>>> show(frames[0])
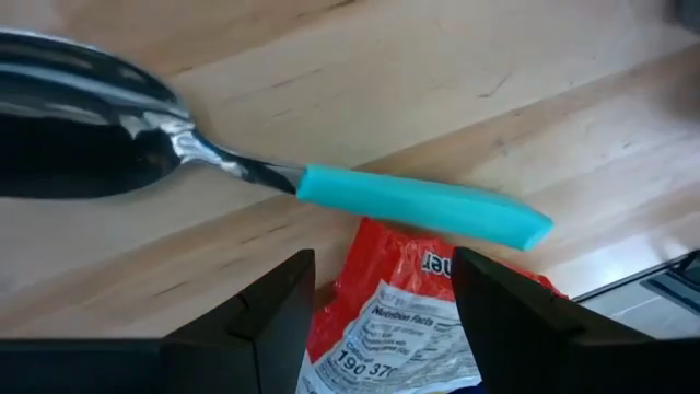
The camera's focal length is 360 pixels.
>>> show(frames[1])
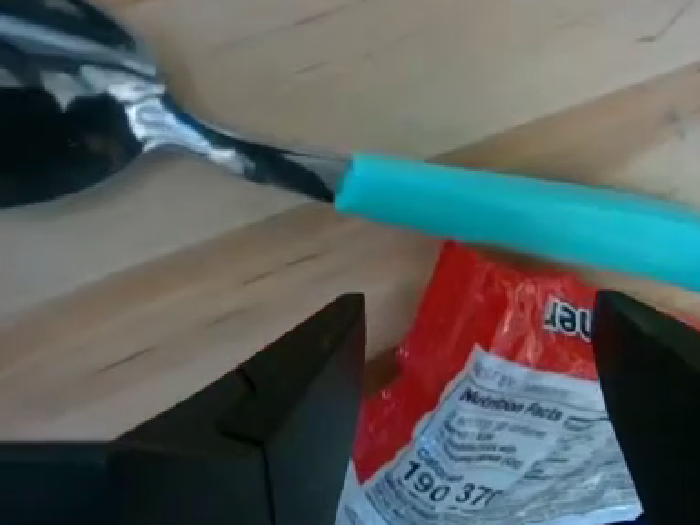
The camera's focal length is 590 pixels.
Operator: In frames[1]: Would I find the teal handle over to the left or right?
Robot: right
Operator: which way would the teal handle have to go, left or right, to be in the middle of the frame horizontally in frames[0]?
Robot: left
